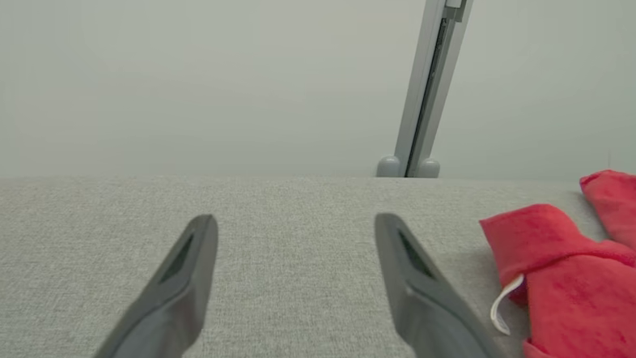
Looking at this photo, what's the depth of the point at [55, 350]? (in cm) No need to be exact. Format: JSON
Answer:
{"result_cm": 18}
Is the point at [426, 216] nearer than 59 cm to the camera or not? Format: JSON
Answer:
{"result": true}
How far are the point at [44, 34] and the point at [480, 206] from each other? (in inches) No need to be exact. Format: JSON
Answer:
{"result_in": 25}
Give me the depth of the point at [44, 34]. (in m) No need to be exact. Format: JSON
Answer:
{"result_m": 0.58}
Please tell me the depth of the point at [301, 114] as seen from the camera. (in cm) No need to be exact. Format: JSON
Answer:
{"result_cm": 68}
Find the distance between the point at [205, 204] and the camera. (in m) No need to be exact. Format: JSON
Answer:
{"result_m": 0.32}
